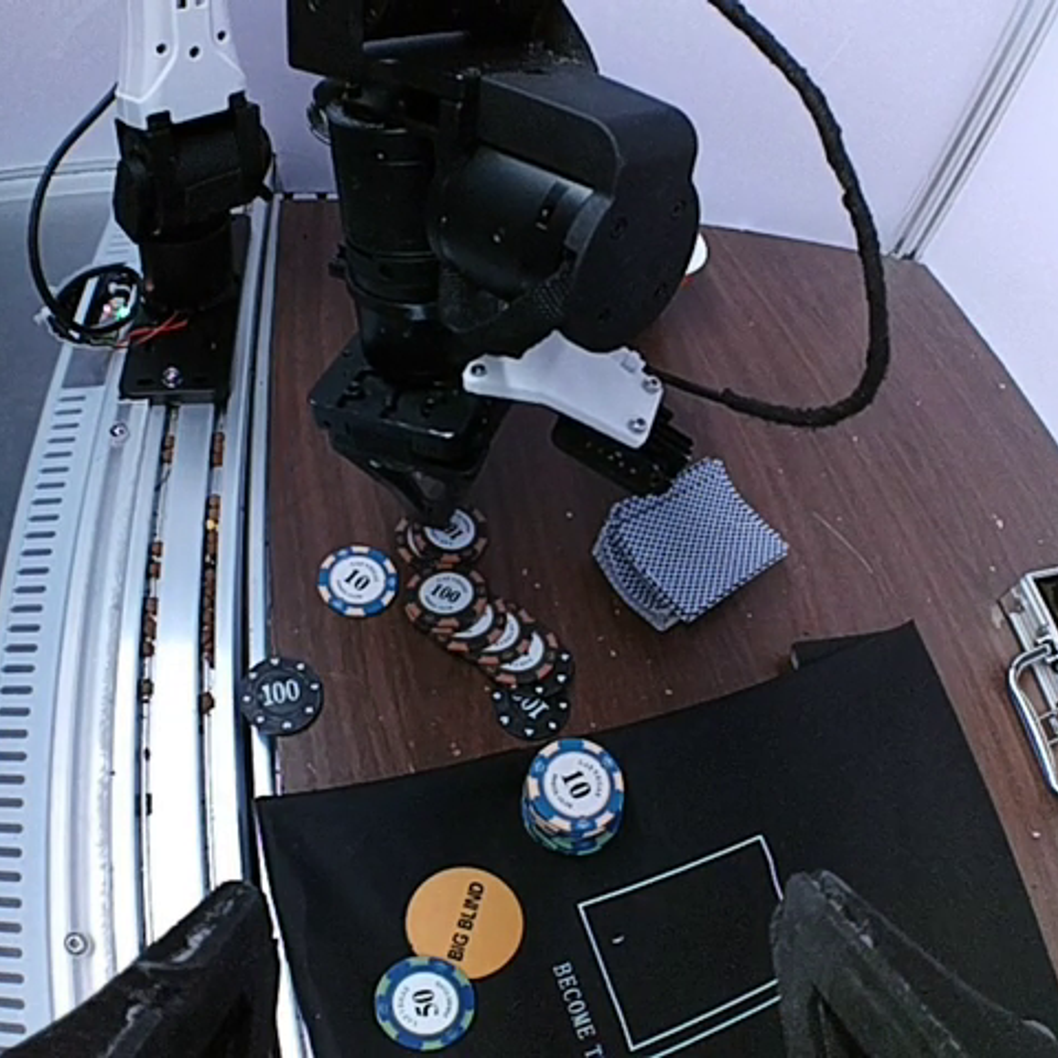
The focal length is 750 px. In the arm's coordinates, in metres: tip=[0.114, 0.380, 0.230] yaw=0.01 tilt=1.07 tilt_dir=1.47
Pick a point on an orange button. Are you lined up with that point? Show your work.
Orange button: at (468, 920)
Going straight down, the gripper lands at: (418, 981)
Error right in the image ≈ 0.020 m
Error up in the image ≈ 0.027 m
Image right, in the arm's axes = (cos(yaw), sin(yaw)) = (cos(0.01), sin(0.01)) = (1.000, 0.010)
Image up, in the arm's axes = (-sin(yaw), cos(yaw)) = (-0.010, 1.000)
Move = error right × image right + error up × image up = 0.020 × (1.000, 0.010) + 0.027 × (-0.010, 1.000) = (0.020, 0.027) m
Target = tip + move = (0.114, 0.380) + (0.020, 0.027) = (0.134, 0.407) m
Length of the move = √(0.020² + 0.027²) = 0.034 m
Lined up (within 0.02 m)? 0.034 ≥ 0.02, so no
